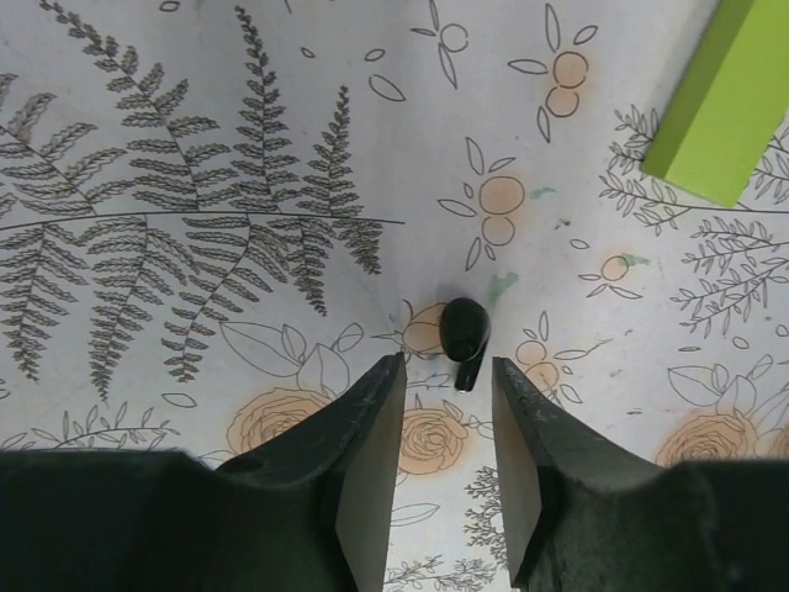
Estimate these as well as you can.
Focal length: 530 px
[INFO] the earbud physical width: 1.3 centimetres
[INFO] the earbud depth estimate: 15.0 centimetres
